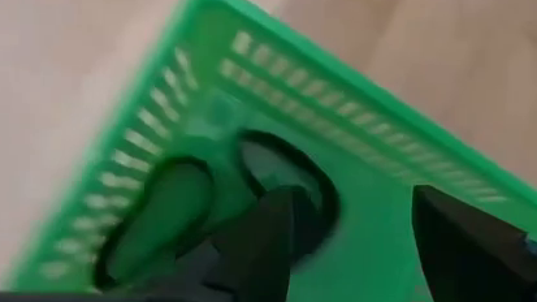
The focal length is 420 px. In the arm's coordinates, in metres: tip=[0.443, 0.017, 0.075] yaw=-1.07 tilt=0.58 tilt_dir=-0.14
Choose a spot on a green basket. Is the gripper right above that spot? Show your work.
Green basket: at (237, 76)
Spot straight below the gripper: (275, 201)
Error right in the picture ≈ -0.021 m
Error up in the picture ≈ 0.048 m
Picture right, in the arm's axes = (cos(yaw), sin(yaw)) = (cos(-1.07), sin(-1.07)) = (0.480, -0.877)
Picture up, in the arm's axes = (-sin(yaw), cos(yaw)) = (0.877, 0.480)
Move = error right × picture right + error up × picture up = -0.021 × (0.480, -0.877) + 0.048 × (0.877, 0.480) = (0.032, 0.041) m
Goal = tip + move = (0.443, 0.017) + (0.032, 0.041) = (0.475, 0.058) m
Distance to move = √(0.032² + 0.041²) = 0.052 m
Lined up (within 0.02 m)? 0.052 ≥ 0.02, so no
